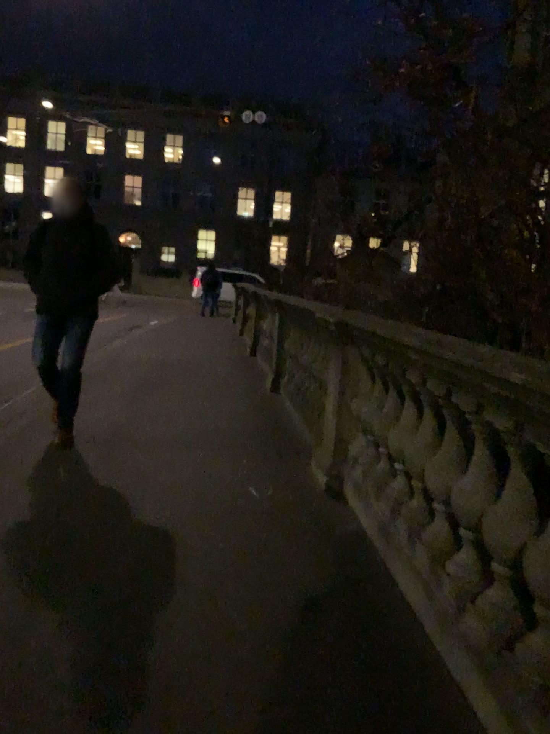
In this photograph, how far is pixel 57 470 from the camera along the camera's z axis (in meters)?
3.80

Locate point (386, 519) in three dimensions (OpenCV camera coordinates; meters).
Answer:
(0.55, 0.77, 2.97)

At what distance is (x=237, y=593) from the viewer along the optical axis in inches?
97.2

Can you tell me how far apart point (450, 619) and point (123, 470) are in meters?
2.35

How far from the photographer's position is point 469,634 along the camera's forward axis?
1962mm

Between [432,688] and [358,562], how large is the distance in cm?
87

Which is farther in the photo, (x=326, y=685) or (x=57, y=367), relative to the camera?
(x=57, y=367)

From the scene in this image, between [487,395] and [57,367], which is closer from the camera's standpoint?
[487,395]

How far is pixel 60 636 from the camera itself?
2131 mm

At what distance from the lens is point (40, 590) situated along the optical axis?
95.0 inches

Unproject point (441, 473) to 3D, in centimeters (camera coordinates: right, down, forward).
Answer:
(67, 46, 248)

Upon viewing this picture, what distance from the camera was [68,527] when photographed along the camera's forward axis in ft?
9.84

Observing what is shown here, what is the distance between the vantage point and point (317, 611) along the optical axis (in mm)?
2373

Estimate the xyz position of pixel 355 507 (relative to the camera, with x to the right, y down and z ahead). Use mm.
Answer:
(431, 787, 3262)

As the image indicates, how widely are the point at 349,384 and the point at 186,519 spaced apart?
4.38ft

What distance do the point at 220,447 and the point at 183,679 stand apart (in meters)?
2.61

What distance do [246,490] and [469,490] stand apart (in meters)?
1.74

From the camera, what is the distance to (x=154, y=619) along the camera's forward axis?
2.26 metres

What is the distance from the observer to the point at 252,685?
192 cm

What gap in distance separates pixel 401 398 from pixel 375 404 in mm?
295
